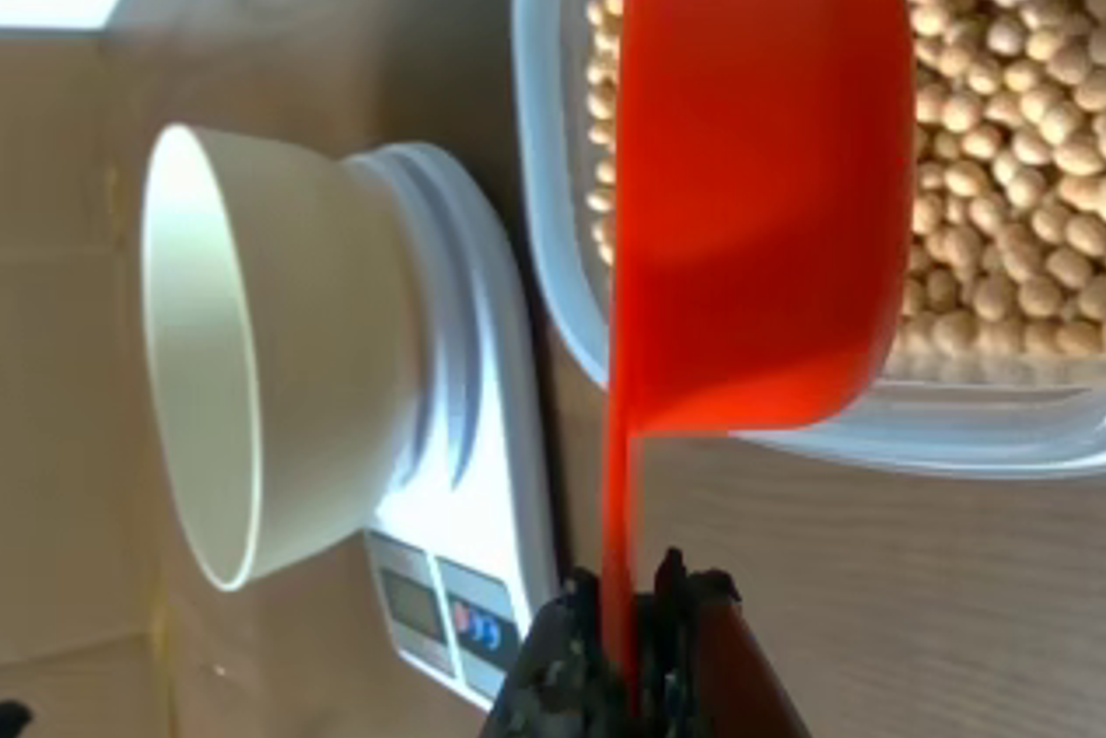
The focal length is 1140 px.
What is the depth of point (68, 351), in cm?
110.3
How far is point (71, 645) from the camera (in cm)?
109.9
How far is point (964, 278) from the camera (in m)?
0.180
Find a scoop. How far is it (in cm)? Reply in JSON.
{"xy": [768, 19], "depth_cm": 10.8}
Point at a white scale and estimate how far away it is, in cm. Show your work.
Pixel: (456, 533)
Opposite edges: (419, 146), (475, 699)
Span in the image = sqrt((475 - 419)^2 + (699 - 146)^2) = 556 px
Actual span: about 21.7 cm
Depth = focal length * actual span / span in the image = 1140 * 21.7 / 556 = 44.5 cm
